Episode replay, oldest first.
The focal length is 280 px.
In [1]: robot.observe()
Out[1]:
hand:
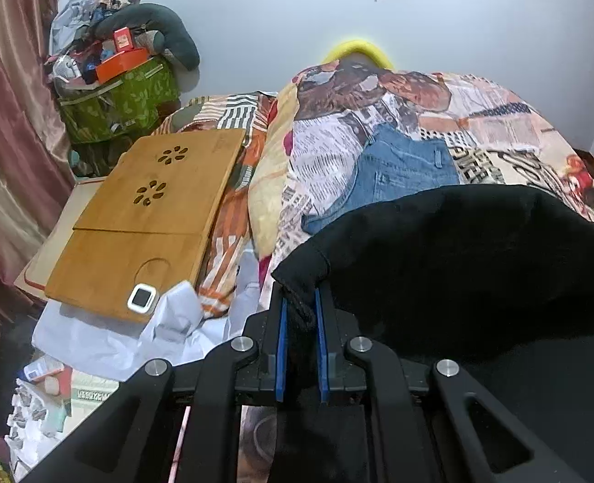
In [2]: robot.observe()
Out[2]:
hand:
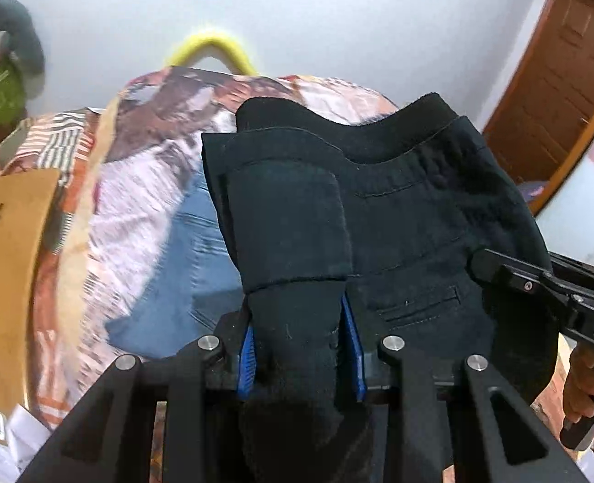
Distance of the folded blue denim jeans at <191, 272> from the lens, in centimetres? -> 34.5
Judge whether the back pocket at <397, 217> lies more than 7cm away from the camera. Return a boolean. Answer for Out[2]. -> True
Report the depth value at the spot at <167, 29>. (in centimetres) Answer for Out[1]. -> 95.4
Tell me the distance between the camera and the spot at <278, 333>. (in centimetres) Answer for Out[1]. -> 8.6
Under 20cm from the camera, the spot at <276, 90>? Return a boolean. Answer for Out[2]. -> False
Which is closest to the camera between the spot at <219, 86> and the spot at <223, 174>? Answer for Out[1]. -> spot at <223, 174>
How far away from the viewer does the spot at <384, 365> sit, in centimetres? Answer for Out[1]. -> 7.0
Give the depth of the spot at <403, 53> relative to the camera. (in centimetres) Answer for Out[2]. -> 125.5
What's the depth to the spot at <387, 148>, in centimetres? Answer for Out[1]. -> 48.9
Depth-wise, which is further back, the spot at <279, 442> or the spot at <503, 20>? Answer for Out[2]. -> spot at <503, 20>
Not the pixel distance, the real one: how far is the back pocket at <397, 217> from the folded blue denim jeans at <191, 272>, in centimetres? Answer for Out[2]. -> 28.6
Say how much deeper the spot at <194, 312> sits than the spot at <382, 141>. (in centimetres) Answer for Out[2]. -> 15.7
